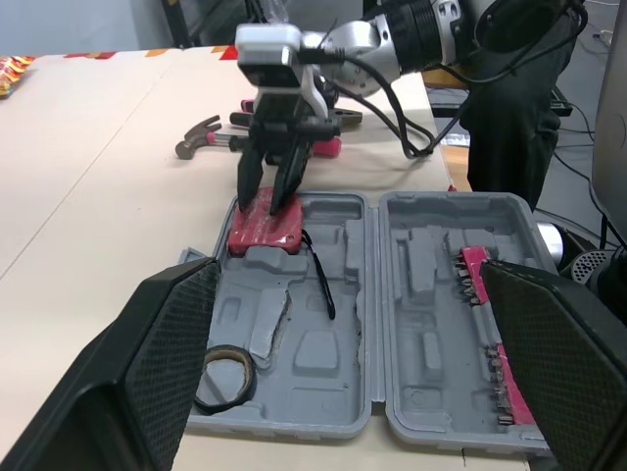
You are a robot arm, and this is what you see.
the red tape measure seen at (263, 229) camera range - 31.5 cm.
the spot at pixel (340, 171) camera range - 38.7 cm.
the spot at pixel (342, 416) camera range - 21.7 cm.
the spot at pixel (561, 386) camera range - 7.0 cm.
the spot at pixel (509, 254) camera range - 29.6 cm.
